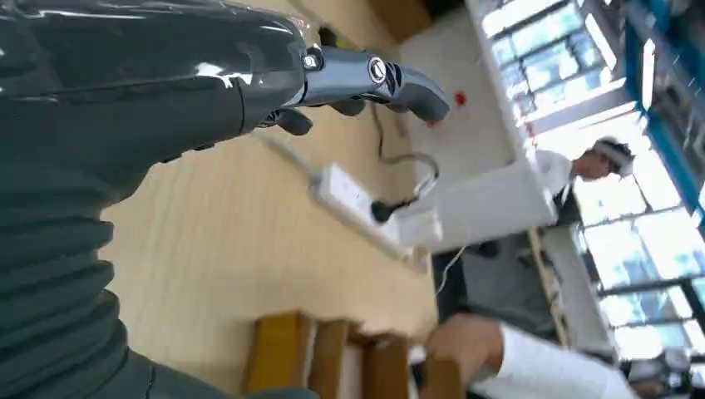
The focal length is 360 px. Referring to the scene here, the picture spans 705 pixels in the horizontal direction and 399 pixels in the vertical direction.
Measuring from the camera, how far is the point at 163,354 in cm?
24.1

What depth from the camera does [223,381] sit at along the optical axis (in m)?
0.27

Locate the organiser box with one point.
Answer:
[348,357]
